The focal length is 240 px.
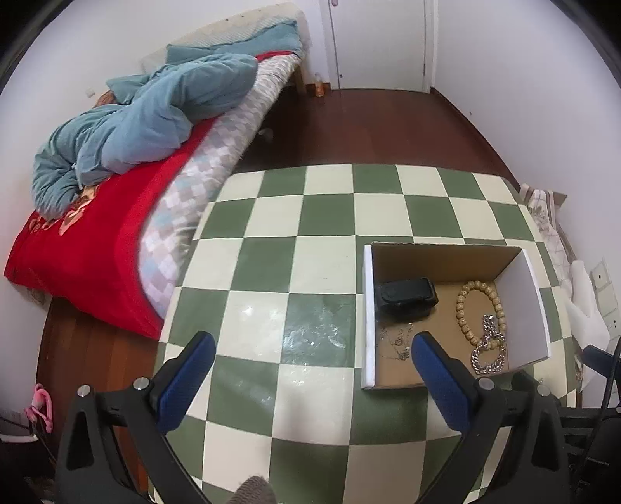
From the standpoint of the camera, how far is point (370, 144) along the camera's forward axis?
1.20 metres

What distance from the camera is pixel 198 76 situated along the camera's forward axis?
1.124 feet

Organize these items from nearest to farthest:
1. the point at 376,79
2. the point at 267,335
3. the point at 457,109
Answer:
1. the point at 267,335
2. the point at 457,109
3. the point at 376,79

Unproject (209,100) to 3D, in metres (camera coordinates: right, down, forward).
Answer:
(-0.252, -0.397, 0.440)

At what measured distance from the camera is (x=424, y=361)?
0.299 feet

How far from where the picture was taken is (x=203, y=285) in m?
0.29

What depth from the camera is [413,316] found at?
0.23 meters

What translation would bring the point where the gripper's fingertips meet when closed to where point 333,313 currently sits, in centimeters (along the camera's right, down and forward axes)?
(2.4, 2.0, 12.3)

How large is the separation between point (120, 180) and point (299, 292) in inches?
20.84

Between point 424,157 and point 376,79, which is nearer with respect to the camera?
point 424,157

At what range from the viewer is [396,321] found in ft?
0.77

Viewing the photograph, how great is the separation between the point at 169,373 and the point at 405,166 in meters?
0.42

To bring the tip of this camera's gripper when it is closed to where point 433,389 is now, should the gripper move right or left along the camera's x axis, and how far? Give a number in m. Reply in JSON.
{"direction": "right", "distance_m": 0.051}

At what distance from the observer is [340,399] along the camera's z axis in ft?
0.67

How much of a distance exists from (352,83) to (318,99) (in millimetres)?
429

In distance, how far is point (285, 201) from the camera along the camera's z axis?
1.165 feet

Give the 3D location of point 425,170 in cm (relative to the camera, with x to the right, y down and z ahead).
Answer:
(19.7, -16.1, 35.8)

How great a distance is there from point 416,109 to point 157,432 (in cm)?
204.8

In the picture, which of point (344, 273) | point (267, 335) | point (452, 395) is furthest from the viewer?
point (344, 273)

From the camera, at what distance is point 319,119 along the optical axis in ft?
4.70

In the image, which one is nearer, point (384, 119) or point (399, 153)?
point (399, 153)

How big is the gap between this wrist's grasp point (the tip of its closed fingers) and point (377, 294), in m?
0.09

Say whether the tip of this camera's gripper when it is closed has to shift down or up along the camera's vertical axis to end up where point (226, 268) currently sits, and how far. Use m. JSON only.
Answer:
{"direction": "up", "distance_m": 0.028}

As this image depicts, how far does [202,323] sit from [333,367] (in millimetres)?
164

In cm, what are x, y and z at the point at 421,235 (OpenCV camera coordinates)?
(14.5, -3.7, 29.1)

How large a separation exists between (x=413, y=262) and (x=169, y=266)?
0.35 metres

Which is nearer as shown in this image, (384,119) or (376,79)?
(384,119)
